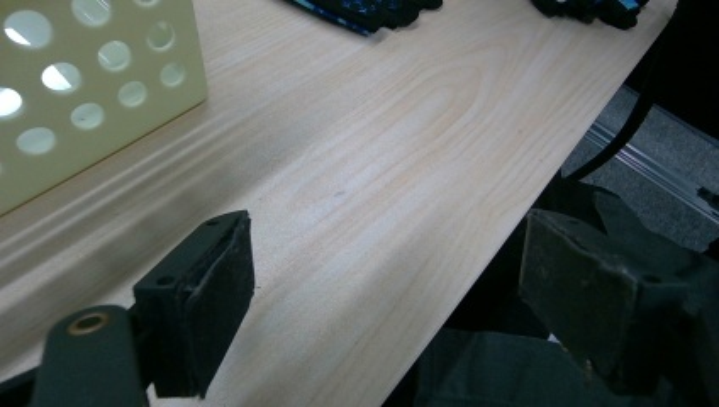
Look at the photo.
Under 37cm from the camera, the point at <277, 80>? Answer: yes
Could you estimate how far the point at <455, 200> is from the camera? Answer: 14.9cm
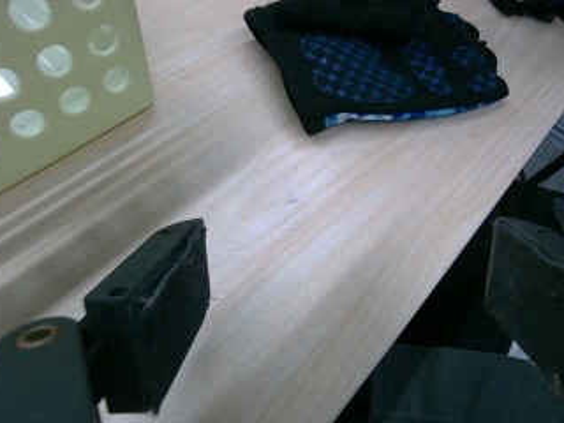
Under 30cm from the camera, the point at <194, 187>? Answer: yes
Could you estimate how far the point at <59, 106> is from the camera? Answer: 12.5cm
